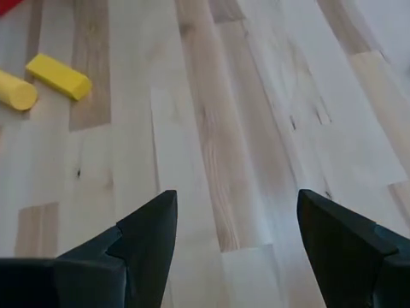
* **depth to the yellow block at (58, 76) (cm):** 30
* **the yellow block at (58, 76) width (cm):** 3
